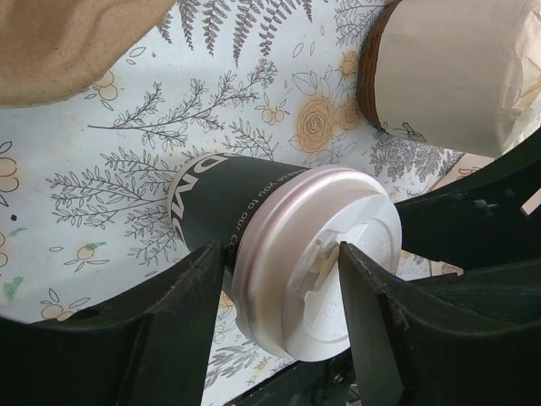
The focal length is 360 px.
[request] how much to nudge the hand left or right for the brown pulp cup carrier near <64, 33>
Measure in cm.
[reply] 6.6 cm left
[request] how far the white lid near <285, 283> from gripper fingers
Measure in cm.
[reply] 2.2 cm
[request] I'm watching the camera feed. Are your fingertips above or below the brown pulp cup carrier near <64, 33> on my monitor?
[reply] below
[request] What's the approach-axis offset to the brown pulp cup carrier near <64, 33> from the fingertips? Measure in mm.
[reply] 28 mm
